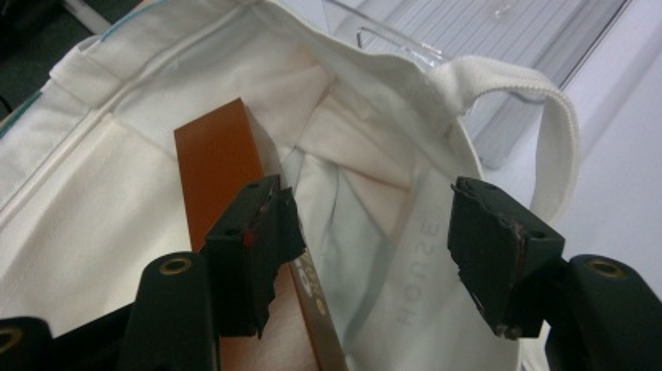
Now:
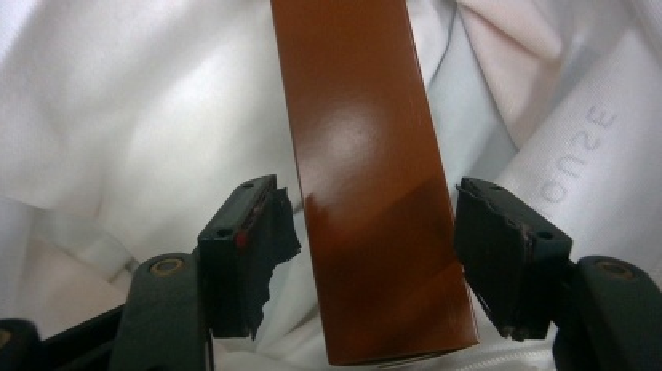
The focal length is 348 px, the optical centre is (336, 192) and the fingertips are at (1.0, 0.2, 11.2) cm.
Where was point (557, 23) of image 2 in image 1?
[404, 161]
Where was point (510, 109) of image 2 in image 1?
[388, 228]
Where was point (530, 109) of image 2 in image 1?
[398, 226]
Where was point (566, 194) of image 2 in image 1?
[421, 292]
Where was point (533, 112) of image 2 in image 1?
[401, 228]
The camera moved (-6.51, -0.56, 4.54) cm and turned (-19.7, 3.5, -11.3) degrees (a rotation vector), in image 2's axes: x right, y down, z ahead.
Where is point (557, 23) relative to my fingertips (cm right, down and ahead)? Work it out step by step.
Same point in image 1: (404, 161)
Lens distortion: small
Corrected for the turn = (404, 161) rotated by (19.7, -3.5, 11.3) degrees = (405, 47)
Disparity in x = 405 - 557 = -152 px
Pixels from centre = 405 - 336 = 69 px
Depth = (focal length * move right - pixels from centre * move ahead) / disparity = (348 * (-6.51) - 69 * 4.54) / (-152) = (-2265.48 - 313.26) / (-152) = -2578.74 / (-152) = 17.0 cm
Right of the camera ≈ 10.9 cm
Down from the camera ≈ -8.4 cm
Offset = (right, down, depth) - fingertips = (10.9, -8.4, 17.0) - (1.0, 0.2, 11.2) = (9.9, -8.6, 5.8) cm
Would closing now pinch that exact spot? no
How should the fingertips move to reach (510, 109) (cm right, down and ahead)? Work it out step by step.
Same point in image 1: (388, 228)
Lens distortion: small
Corrected for the turn = (388, 228) rotated by (19.7, -3.5, 11.3) degrees = (371, 115)
Disparity in x = 371 - 510 = -139 px
Pixels from centre = 371 - 336 = 35 px
Depth = (focal length * move right - pixels from centre * move ahead) / disparity = (348 * (-6.51) - 35 * 4.54) / (-139) = (-2265.48 - 158.9) / (-139) = -2424.38 / (-139) = 17.4 cm
Right of the camera ≈ 8.8 cm
Down from the camera ≈ -4.2 cm
Offset = (right, down, depth) - fingertips = (8.8, -4.2, 17.4) - (1.0, 0.2, 11.2) = (7.8, -4.4, 6.2) cm
Would closing now pinch that exact spot? no
